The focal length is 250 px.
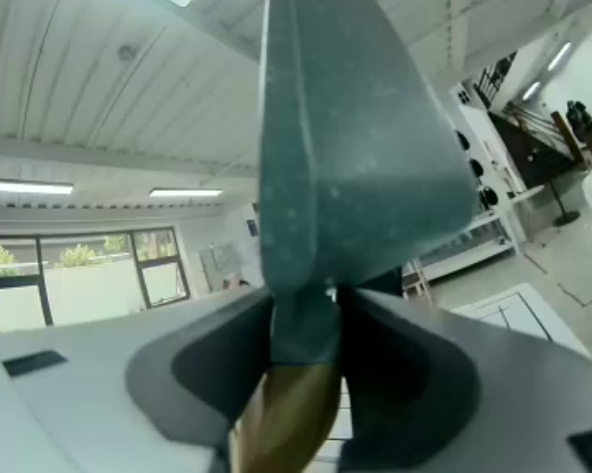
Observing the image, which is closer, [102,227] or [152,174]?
[152,174]

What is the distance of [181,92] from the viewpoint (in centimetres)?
192.3

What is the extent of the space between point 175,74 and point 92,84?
69.9 centimetres

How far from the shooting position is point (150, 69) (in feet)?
5.038

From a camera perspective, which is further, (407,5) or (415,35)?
(415,35)

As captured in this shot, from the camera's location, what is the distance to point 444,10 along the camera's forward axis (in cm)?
165.4

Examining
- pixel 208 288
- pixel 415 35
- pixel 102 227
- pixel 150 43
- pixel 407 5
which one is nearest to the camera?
pixel 150 43

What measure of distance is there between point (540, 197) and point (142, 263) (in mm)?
6884

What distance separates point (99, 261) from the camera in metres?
3.719

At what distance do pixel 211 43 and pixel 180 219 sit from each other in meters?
4.094

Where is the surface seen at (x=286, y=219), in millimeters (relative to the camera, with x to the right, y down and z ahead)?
(-3, -5, 72)

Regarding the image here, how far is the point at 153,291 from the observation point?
4.361m

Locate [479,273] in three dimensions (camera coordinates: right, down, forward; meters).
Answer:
(2.410, 0.624, 2.947)

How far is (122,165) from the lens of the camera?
8.019ft

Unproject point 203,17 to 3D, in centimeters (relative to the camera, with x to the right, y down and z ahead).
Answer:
(-66.9, -141.4, 118.6)

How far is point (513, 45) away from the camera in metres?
2.233

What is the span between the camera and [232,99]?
226.9 cm

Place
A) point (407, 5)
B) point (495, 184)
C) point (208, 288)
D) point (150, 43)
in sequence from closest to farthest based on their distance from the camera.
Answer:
point (150, 43)
point (407, 5)
point (495, 184)
point (208, 288)

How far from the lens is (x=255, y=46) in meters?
1.661

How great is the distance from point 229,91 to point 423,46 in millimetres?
2475

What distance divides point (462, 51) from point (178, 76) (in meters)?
3.593

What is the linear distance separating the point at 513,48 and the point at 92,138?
19.111 ft

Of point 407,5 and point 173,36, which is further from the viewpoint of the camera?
point 407,5
